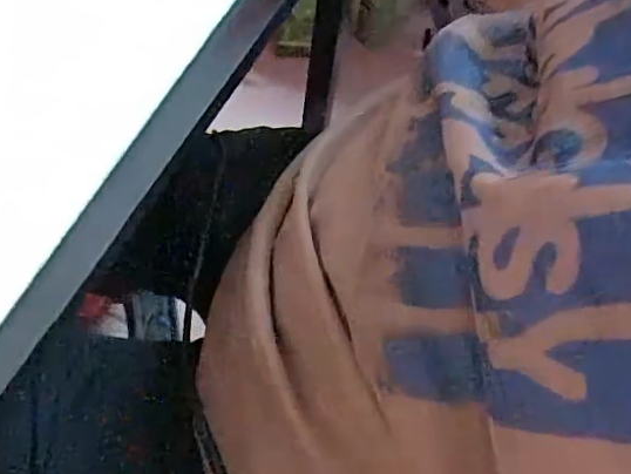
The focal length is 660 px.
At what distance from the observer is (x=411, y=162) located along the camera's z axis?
0.246 meters

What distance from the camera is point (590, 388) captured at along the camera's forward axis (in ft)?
0.510

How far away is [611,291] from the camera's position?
0.511 feet

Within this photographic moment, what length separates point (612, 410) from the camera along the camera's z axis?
0.495 feet

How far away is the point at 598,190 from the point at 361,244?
9.0 cm

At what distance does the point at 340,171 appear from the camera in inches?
11.02

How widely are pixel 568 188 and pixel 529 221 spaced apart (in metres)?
0.012

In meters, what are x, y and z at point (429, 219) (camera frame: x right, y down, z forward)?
(0.036, -0.006, 0.232)

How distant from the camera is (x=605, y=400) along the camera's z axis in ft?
0.500

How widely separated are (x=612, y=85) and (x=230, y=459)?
214 mm

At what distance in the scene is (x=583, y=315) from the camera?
159 millimetres

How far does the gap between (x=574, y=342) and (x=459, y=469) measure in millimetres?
66

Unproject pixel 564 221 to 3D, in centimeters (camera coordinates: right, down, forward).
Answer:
(5.6, -0.4, 16.7)

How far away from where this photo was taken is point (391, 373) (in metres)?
0.218

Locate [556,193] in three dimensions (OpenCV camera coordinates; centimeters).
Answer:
(5.6, -1.1, 17.1)

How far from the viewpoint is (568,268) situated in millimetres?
164
